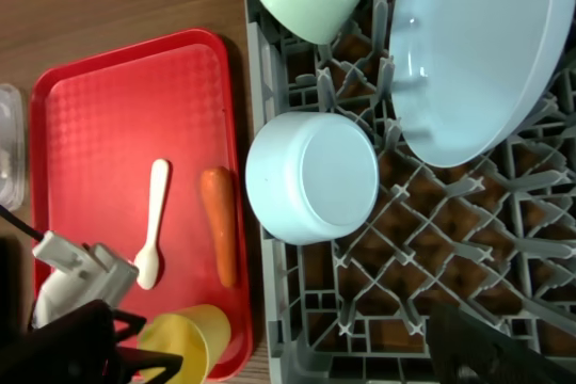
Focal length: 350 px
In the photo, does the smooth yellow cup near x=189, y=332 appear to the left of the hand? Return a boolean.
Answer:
True
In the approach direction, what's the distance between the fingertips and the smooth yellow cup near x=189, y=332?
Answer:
About 16.9 cm.
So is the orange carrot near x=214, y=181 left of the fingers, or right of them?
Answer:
Left.
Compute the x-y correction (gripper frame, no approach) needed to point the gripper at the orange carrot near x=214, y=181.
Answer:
Left by 6.0 cm and down by 7.3 cm.
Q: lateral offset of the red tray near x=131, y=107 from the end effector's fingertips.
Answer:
Left by 18.2 cm.
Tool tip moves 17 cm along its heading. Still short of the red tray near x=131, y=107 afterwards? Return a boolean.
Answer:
True
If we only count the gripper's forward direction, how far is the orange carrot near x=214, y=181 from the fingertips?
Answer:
About 26.8 cm.
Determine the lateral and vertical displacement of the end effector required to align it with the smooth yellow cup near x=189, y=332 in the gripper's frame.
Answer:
Left by 7.7 cm and down by 18.5 cm.
